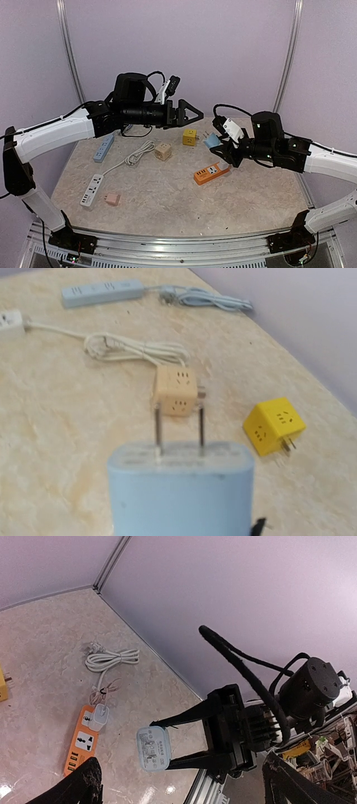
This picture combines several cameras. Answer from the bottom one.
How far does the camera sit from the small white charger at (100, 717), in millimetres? The depth is 350 mm.
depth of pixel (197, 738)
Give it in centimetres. Roughly 57.4 cm from the viewpoint.
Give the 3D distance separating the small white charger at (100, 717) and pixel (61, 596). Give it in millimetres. Looks like 460 mm.
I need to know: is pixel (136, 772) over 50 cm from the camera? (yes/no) No
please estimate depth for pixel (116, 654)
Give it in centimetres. It's about 53.5 cm away.
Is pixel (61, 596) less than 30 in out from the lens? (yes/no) Yes
